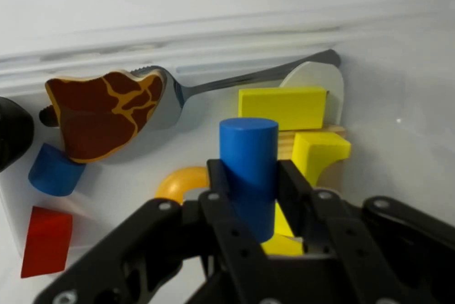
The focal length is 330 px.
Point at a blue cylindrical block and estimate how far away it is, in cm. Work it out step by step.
Location: (55, 172)
Endpoints: (34, 162), (76, 184)
Apparent size = √((76 − 34)² + (184 − 162)²) = 47 px
Real size ≈ 3.5 cm
Distance = focal length × real size / apparent size = 330 × 3.5 / 47 = 24.6 cm
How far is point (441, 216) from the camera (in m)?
0.300
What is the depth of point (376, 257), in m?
0.087
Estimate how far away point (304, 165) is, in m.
0.234
